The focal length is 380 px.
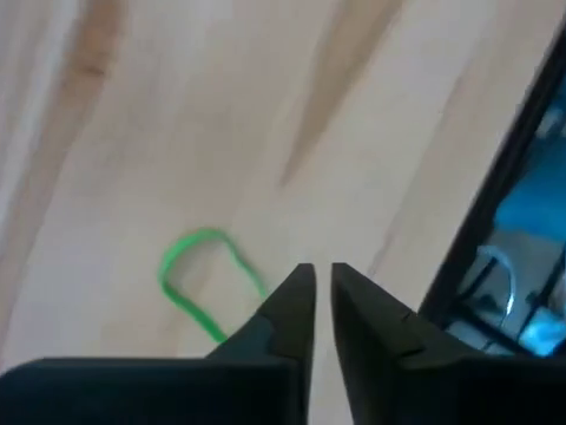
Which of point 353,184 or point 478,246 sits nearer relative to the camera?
point 353,184

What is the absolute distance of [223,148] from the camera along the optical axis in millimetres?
177

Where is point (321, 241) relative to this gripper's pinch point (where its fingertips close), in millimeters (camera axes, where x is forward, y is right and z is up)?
(98, 8, 4)

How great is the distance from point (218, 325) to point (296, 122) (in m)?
0.11

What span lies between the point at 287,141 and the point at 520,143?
15.2 centimetres

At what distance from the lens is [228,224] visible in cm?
18.8

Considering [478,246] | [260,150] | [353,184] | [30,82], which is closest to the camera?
[30,82]

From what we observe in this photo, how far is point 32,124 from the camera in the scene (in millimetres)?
151

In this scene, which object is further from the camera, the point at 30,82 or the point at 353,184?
the point at 353,184

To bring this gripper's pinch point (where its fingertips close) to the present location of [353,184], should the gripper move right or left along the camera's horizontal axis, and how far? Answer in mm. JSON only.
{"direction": "right", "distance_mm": 25}

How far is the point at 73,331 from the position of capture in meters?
0.18

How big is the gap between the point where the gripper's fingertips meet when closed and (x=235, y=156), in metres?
0.09

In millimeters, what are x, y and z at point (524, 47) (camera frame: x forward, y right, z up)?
(216, 139, 95)

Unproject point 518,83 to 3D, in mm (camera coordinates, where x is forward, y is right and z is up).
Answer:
(221, 139, 76)

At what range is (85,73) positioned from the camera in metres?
0.15

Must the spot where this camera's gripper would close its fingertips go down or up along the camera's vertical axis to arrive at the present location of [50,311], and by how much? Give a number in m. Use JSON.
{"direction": "down", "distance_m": 0.024}

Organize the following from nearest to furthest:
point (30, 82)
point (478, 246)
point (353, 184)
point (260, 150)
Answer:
1. point (30, 82)
2. point (260, 150)
3. point (353, 184)
4. point (478, 246)

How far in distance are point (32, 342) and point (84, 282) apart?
36mm

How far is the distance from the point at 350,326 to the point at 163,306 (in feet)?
0.43

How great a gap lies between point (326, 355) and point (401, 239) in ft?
0.27

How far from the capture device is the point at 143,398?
0.117ft

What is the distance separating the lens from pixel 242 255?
194 millimetres

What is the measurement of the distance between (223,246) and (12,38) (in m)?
0.12

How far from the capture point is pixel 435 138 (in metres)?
0.21

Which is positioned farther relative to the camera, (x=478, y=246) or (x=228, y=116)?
(x=478, y=246)

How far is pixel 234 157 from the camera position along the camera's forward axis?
0.590ft

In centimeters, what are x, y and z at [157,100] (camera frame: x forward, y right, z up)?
(16.3, -5.3, 4.7)
